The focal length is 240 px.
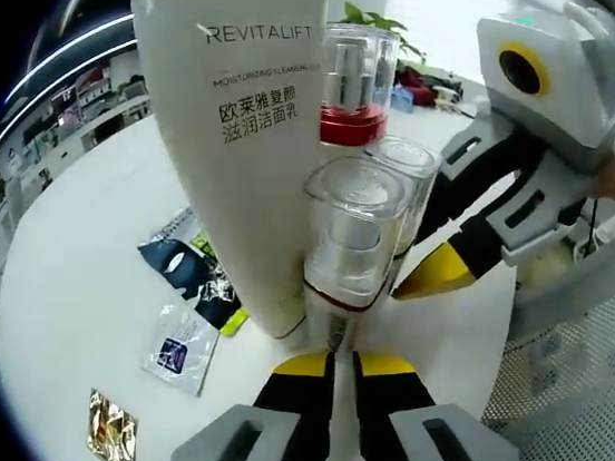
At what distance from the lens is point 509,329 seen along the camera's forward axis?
0.142 metres

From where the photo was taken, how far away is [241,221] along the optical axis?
6.4 cm

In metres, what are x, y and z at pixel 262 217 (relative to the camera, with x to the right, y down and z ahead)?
(-0.013, -0.004, 0.067)

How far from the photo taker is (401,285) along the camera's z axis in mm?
121

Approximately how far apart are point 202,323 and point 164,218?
15.0 cm

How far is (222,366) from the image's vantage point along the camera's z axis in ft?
0.435

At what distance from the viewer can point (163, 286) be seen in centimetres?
17.7

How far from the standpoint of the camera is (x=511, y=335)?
0.446 ft

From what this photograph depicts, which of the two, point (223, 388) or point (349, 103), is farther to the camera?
point (223, 388)

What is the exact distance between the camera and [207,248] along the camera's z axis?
0.204 meters

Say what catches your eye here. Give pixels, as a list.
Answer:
- clear cylindrical cover (353,88)
- clear square-shouldered plastic cap (349,244)
- round white table (79,256)

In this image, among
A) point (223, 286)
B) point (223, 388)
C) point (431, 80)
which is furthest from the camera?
point (431, 80)

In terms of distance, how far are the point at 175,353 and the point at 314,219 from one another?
0.148 metres

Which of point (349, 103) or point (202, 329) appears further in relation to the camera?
point (202, 329)

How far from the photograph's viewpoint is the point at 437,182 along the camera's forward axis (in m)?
0.121

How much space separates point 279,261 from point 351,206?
34mm

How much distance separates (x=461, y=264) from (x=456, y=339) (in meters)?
0.088

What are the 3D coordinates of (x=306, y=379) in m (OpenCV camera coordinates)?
(-0.002, 0.058, 0.080)
